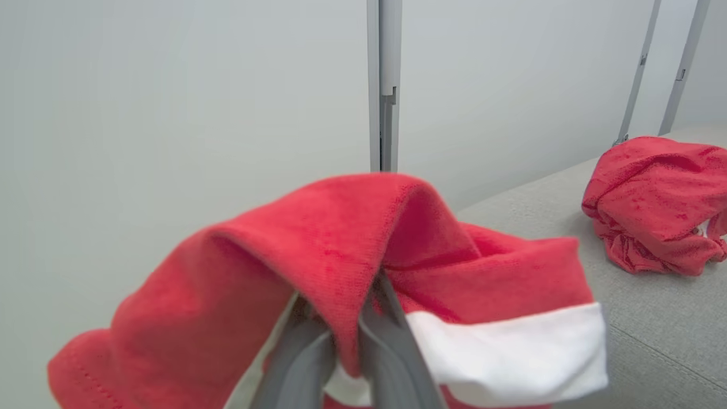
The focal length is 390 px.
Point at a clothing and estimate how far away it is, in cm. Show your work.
Location: (671, 186)
Edges: (642, 270), (692, 143)
Size in the image = √((692 − 642)² + (270 − 143)²) = 136 px
Actual size ≈ 15.0 cm
Depth = focal length × actual size / size in the image = 390 × 15.0 / 136 = 43.0 cm
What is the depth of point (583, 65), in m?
1.078
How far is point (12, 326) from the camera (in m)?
0.522
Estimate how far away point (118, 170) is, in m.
0.529
